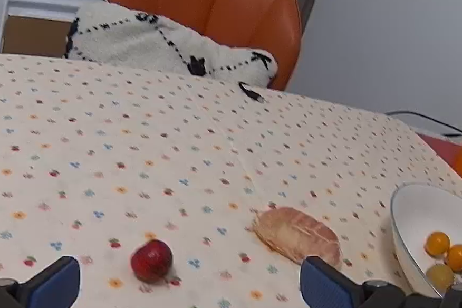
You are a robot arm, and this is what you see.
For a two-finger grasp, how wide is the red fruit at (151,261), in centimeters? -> about 2.6cm
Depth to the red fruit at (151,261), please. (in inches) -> about 8.7in
